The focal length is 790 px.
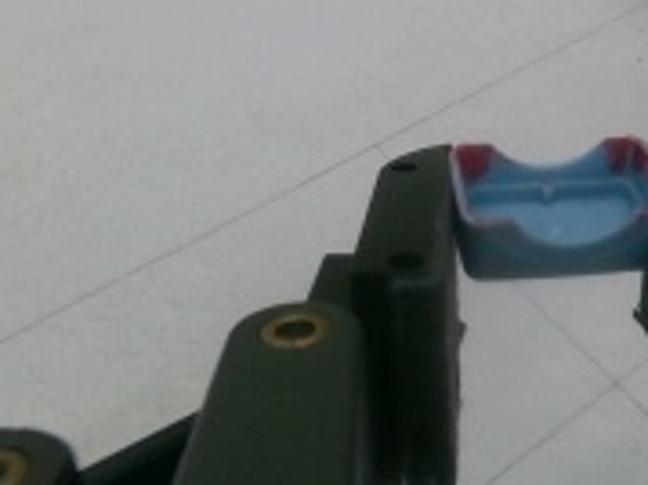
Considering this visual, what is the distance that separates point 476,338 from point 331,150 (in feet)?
0.230

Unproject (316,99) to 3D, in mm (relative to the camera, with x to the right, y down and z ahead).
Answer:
(-1, -40, 230)

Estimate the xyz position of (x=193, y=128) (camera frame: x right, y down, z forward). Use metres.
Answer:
(-0.033, -0.030, 0.227)

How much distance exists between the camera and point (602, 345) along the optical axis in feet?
0.549

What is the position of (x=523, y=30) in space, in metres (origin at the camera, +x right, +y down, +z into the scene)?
(0.061, -0.066, 0.239)

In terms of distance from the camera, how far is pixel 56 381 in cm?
18.2

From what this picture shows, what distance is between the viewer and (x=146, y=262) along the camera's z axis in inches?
7.88

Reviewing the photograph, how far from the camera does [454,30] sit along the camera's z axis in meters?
0.243

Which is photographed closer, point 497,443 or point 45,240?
point 497,443

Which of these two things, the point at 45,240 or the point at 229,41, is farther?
the point at 229,41

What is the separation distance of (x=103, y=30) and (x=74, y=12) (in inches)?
0.55

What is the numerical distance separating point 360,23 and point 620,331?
131 millimetres

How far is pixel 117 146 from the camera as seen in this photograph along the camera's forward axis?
0.743ft

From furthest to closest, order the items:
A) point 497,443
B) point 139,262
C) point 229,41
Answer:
point 229,41, point 139,262, point 497,443

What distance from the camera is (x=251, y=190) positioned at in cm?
21.1

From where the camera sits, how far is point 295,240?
0.198 metres

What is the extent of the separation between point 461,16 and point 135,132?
10.2 centimetres

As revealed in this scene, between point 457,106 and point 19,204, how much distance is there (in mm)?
115

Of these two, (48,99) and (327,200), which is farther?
(48,99)

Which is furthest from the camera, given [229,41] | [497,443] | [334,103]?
[229,41]

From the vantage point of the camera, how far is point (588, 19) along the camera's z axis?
0.239m

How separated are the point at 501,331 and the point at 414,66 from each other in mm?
94

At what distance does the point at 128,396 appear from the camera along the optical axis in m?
0.178
